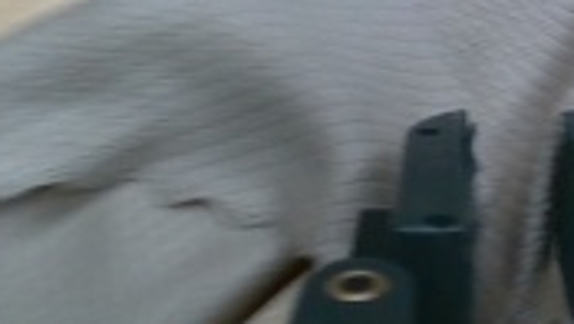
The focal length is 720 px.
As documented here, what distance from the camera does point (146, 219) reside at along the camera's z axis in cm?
10.9

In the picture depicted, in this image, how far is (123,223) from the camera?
0.359 feet

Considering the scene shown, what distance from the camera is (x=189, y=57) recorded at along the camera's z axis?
11.2 cm

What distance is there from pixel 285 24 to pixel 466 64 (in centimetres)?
3.0

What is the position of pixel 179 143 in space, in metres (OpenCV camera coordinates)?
(-0.015, -0.003, 0.112)

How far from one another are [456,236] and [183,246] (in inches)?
1.86

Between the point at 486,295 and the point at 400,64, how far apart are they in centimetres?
3.9

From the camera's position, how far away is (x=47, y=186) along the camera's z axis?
0.363ft

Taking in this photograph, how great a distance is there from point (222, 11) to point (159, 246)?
36 mm

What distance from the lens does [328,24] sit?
116mm

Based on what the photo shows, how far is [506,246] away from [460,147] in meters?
0.019

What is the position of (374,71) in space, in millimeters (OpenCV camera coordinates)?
(14, -14, 113)

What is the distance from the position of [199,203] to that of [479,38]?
0.170ft

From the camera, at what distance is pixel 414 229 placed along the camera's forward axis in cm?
7.3

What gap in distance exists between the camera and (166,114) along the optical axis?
4.39 inches

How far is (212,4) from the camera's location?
11.5cm

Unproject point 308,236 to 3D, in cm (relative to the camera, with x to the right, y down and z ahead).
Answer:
(0.3, 1.1, 10.5)

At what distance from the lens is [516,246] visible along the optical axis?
0.323 ft
